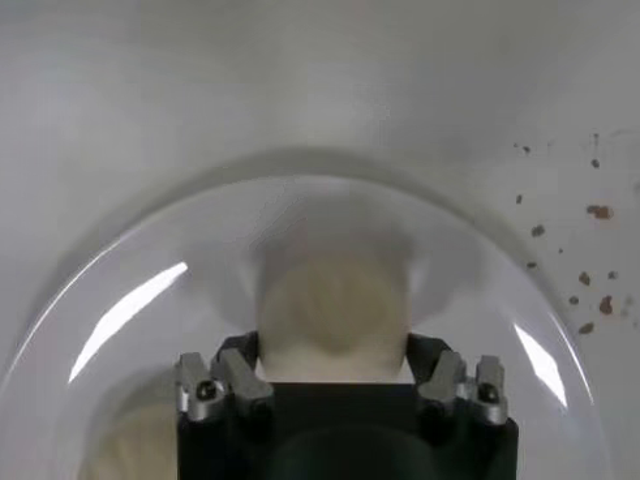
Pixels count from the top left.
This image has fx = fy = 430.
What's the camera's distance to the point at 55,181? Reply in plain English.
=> It's roughly 24.0 centimeters from the lens.
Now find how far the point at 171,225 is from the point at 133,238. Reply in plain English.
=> About 2.0 centimeters, straight-line.
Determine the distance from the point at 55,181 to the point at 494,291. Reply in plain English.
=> About 25.3 centimeters, straight-line.
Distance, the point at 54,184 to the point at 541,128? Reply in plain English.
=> Around 29.1 centimeters.
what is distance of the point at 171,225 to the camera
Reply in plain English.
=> Roughly 22.0 centimeters.
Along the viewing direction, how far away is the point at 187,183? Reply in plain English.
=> 24.6 centimeters, roughly.
